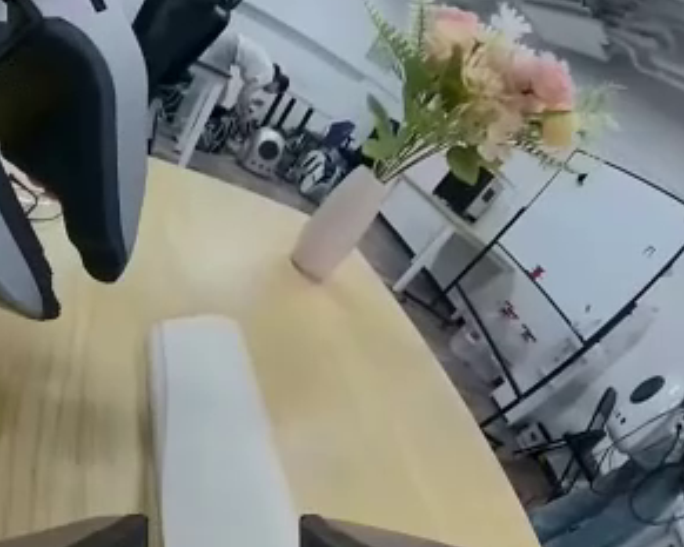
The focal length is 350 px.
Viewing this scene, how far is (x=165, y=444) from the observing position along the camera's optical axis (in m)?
0.136

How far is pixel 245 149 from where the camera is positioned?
3320 millimetres

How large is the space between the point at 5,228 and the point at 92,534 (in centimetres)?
9.2

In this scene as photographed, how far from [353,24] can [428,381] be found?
16.796 feet

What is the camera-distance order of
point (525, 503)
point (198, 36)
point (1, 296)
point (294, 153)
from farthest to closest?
point (294, 153)
point (525, 503)
point (198, 36)
point (1, 296)

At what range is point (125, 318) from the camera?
0.641ft

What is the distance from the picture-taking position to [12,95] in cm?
9.6

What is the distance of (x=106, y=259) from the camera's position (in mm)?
119

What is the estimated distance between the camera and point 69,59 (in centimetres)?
9.4

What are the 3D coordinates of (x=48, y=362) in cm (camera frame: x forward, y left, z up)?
(13.5, 14.7, -4.2)

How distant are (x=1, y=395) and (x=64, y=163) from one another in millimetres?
112

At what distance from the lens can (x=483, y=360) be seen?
2987 millimetres

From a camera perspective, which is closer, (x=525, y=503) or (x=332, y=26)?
(x=525, y=503)

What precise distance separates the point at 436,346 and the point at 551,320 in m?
0.934

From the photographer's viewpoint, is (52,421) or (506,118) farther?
(506,118)

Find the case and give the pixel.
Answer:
[219,477]

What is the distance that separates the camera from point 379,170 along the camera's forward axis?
378 mm

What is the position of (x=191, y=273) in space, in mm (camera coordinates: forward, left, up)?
(282, 124, 3)
